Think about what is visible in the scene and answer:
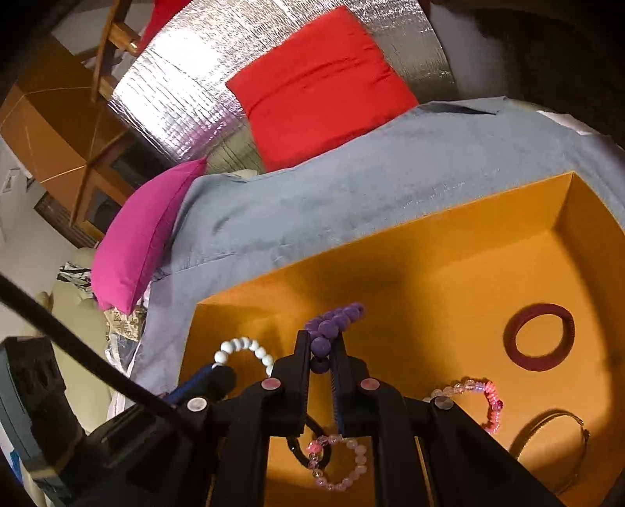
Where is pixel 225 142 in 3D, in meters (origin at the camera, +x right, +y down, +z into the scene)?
(-0.318, -0.463, 0.700)

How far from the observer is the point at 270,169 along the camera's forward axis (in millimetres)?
530

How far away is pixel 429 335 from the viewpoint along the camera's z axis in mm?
154

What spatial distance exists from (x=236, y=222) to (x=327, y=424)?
0.35 metres

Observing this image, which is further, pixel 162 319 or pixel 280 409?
pixel 162 319

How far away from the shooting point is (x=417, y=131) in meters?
0.30

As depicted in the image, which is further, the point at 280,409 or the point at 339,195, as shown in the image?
the point at 339,195

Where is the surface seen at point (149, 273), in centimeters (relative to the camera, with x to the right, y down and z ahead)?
(-31.6, -0.3, 37.5)

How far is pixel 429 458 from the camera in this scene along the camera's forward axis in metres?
0.05

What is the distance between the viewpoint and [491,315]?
13.3 cm

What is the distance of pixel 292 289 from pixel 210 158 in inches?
31.23

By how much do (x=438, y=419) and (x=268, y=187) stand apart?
44.7 centimetres

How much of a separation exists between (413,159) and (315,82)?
35.0 cm

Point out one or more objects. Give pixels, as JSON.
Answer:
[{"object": "purple bead bracelet", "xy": [336, 322]}]

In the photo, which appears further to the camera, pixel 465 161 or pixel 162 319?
pixel 162 319

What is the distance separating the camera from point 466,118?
0.26m

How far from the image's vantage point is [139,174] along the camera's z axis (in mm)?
657

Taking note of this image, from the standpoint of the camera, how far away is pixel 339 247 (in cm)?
16.0
